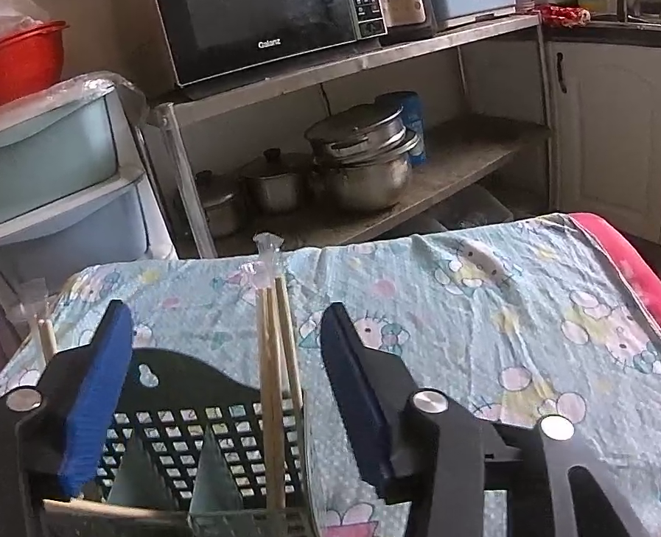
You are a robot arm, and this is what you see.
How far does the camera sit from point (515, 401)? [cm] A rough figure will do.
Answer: Roughly 35cm from the viewpoint.
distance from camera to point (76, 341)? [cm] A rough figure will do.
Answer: Somewhere near 50cm.
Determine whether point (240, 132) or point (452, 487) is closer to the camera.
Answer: point (452, 487)
